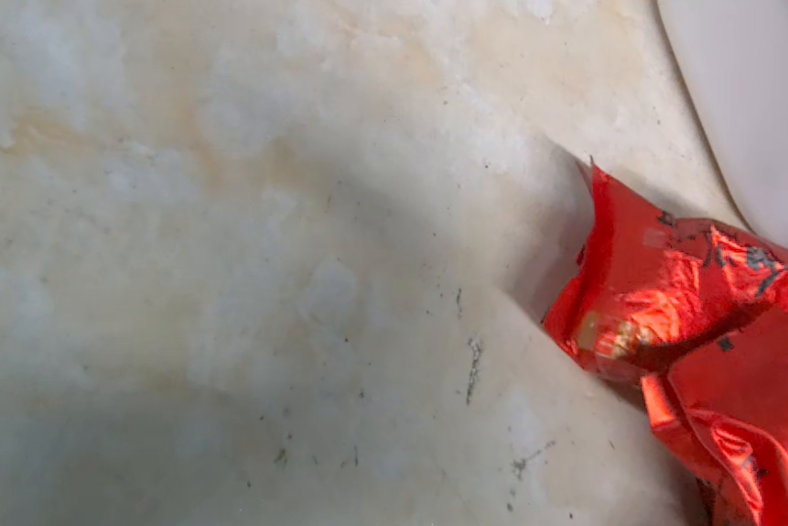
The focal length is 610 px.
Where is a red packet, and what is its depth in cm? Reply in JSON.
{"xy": [674, 279], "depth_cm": 16.9}
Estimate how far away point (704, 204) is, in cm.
23.5
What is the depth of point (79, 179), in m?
0.140
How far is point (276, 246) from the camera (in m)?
0.156
